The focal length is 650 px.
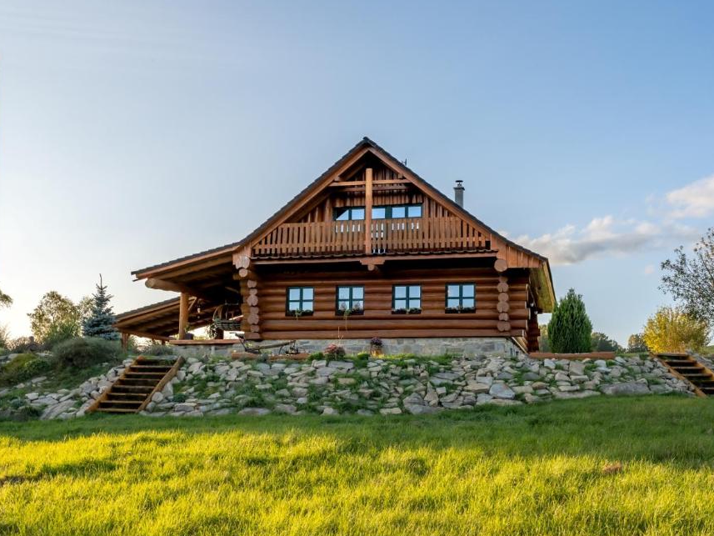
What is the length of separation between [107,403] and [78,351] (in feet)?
13.3

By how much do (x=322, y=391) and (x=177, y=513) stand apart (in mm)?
9428

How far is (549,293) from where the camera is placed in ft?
88.3

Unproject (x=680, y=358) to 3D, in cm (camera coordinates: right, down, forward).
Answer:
(972, 270, 1928)

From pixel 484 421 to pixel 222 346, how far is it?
11.9 meters

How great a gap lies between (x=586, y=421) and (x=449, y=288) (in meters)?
11.2

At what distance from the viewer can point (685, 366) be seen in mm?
18649

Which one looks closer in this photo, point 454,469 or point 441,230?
point 454,469

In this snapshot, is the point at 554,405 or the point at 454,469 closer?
the point at 454,469

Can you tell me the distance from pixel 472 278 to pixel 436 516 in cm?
1683

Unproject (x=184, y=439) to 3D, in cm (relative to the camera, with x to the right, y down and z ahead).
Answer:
(-278, 277, 1062)

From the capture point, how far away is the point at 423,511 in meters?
6.66

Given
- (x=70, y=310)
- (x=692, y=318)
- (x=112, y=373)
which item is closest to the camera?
(x=112, y=373)

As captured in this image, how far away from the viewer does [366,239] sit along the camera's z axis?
74.6ft

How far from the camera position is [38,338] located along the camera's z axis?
5083 cm

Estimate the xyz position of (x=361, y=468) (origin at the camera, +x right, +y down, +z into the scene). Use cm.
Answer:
(6, 254, 828)

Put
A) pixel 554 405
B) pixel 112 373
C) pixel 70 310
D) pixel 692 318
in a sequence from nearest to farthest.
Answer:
pixel 554 405 < pixel 112 373 < pixel 692 318 < pixel 70 310

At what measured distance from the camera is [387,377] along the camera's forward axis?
16.9 m

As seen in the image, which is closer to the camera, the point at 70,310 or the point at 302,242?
the point at 302,242

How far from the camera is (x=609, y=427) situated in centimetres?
1119

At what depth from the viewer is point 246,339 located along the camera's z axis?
77.2 ft

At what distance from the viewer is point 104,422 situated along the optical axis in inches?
559

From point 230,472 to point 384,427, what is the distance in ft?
13.1
